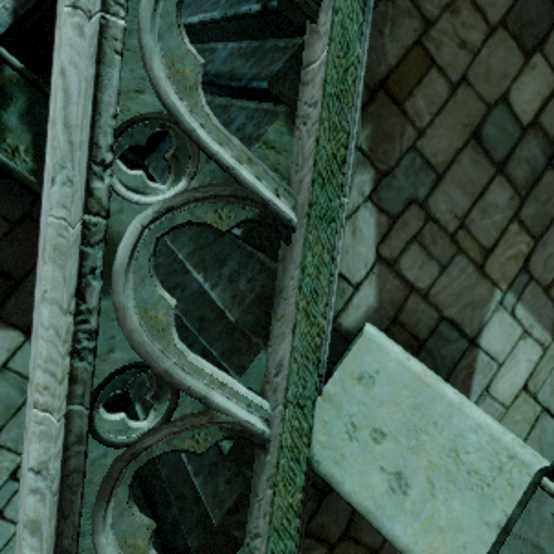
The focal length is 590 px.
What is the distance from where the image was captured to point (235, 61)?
3390 mm

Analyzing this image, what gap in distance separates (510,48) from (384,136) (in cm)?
102

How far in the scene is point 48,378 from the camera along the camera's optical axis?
253 cm

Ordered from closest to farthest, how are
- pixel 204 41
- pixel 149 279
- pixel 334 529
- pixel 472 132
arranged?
pixel 149 279, pixel 472 132, pixel 334 529, pixel 204 41

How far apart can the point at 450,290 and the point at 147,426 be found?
1.85m

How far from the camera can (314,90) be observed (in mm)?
2667

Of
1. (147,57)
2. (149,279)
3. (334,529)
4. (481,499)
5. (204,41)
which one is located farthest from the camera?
(204,41)

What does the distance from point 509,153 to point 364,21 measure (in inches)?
56.1

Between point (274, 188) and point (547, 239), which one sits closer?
point (274, 188)

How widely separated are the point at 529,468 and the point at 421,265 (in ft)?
3.84

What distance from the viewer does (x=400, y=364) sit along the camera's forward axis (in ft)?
10.7

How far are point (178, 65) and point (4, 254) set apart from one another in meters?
3.07

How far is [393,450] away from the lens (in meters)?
3.19

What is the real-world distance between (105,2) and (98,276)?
1095mm

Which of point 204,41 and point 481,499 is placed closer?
point 481,499

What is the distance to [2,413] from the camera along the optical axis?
536 centimetres

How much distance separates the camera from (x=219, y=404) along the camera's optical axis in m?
3.02

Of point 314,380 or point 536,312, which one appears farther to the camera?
point 536,312

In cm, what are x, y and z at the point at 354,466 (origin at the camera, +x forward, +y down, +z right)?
(323, 94, 42)

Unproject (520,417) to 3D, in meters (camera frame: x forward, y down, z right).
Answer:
(4.23, 0.97, 1.73)

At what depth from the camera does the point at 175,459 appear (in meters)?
4.44

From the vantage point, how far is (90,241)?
2513 millimetres

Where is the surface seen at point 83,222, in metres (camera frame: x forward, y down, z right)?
(2.44, -0.23, -0.75)
